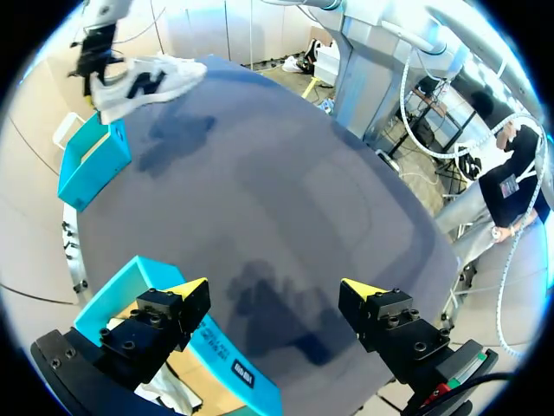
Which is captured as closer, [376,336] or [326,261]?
[376,336]

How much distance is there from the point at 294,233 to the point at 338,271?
13.1cm

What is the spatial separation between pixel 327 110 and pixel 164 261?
135.5 centimetres

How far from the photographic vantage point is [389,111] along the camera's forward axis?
2.147 feet

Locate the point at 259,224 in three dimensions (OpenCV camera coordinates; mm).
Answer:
(-36, 28, 404)

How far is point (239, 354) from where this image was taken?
28.1 cm

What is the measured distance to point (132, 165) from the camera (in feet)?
1.492

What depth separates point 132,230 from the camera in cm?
37.8

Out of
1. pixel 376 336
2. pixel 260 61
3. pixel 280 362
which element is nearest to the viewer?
pixel 376 336

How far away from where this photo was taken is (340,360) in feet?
0.951

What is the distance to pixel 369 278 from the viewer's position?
366 mm

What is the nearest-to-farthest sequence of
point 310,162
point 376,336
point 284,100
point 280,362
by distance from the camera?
1. point 376,336
2. point 280,362
3. point 310,162
4. point 284,100

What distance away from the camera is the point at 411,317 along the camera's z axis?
57mm

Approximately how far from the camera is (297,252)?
384 mm

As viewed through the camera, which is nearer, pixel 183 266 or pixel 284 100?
pixel 183 266

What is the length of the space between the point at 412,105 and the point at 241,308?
2.936m

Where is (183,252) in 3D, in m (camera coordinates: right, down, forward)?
(-0.206, 0.091, 0.370)

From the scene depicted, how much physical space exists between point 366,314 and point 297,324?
30.7 centimetres

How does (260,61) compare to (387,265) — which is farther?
(260,61)

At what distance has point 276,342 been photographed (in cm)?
30.8

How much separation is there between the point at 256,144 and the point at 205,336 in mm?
477

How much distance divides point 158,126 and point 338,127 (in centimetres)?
64.6

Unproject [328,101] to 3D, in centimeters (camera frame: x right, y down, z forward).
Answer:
(40.6, -84.4, 117.5)
